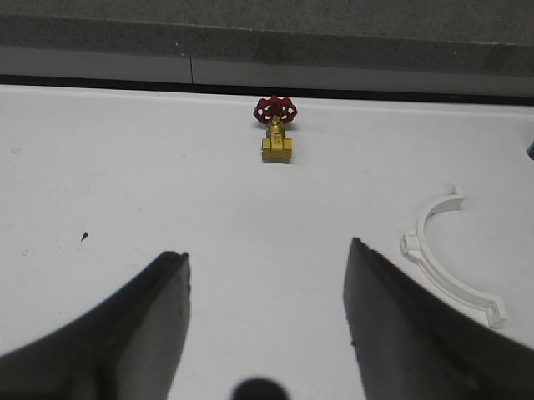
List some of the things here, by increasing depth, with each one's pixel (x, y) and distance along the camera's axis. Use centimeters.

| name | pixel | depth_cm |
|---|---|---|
| white curved plastic part | [414, 245] | 39.6 |
| brass valve with red handle | [274, 112] | 49.2 |

